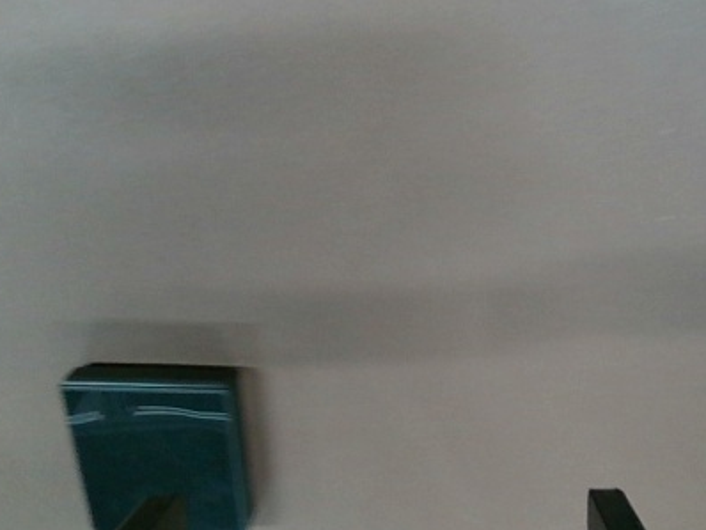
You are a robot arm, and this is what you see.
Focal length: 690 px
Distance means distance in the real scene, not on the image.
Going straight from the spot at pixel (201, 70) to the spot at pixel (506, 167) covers 11.8 centimeters.
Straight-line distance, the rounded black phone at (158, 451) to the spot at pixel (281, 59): 16.6 centimeters.
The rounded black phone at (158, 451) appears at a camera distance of 29.4 centimeters.
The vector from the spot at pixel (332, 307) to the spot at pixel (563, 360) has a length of 9.6 centimeters.
